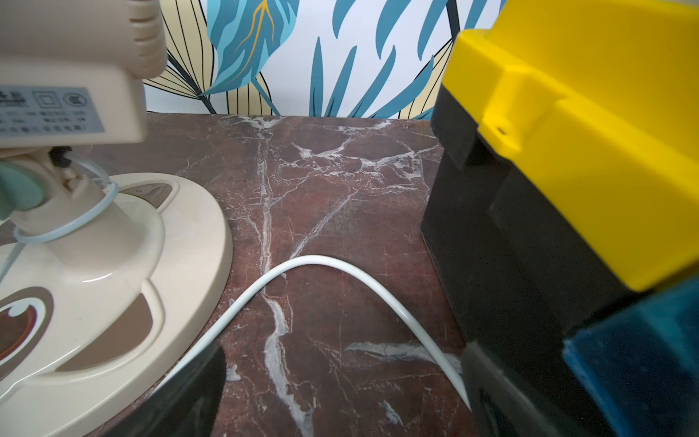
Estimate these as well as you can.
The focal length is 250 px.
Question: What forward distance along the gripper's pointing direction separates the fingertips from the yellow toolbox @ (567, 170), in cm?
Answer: 1.6 cm in the pointing direction.

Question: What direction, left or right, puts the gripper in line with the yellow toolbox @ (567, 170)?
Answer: I'd say right.

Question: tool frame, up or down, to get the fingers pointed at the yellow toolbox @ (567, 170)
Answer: It's up in the gripper's frame.

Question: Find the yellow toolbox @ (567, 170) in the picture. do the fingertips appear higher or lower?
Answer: In the picture, the fingertips appear lower than the yellow toolbox @ (567, 170).

